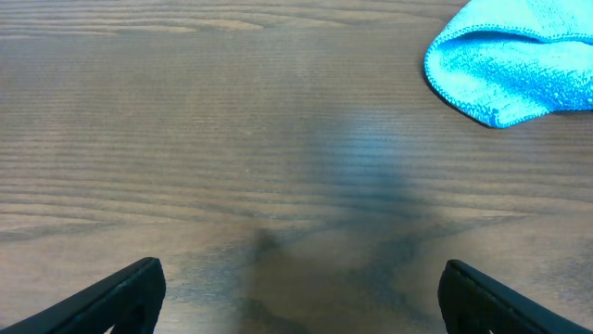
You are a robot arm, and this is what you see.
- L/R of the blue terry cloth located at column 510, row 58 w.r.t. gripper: right
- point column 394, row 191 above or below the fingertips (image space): above
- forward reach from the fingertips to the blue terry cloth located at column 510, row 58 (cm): 15.0
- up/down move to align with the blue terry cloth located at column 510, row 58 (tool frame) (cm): 4.9 up
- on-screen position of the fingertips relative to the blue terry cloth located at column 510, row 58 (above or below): below
